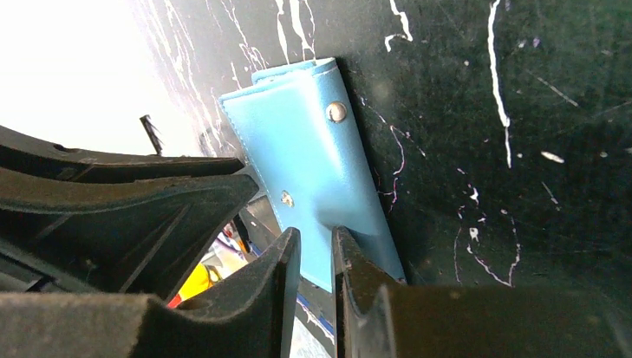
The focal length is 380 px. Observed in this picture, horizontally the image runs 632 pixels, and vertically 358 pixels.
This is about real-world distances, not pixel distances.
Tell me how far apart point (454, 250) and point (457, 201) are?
0.065ft

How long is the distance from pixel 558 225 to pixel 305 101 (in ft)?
0.27

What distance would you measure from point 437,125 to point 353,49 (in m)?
0.04

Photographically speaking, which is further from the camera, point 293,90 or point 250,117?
point 250,117

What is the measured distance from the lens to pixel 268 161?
0.565 feet

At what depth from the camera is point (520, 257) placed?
94 millimetres

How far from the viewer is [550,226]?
82 mm

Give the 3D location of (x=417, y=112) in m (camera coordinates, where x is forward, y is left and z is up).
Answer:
(0.102, -0.028, 0.018)

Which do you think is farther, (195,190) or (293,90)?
(195,190)

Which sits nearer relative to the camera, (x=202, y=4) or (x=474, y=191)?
(x=474, y=191)

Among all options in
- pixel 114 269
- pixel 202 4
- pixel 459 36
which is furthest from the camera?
pixel 202 4

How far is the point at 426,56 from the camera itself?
91 mm

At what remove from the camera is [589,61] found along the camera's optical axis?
6.1 cm

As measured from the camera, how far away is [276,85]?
0.446 feet

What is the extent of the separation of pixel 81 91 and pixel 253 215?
0.48 metres

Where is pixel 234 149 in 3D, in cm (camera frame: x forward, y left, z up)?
(28.0, 5.9, 2.1)

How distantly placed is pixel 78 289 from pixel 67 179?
46 millimetres

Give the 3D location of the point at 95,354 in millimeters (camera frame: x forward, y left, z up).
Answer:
(30, 18, -14)

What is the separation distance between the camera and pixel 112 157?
0.18 m

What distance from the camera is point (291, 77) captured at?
127 millimetres

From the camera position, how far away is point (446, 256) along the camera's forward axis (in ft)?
0.40

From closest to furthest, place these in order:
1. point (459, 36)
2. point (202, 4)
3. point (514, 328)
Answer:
point (514, 328), point (459, 36), point (202, 4)

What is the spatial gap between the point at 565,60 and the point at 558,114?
1.0cm
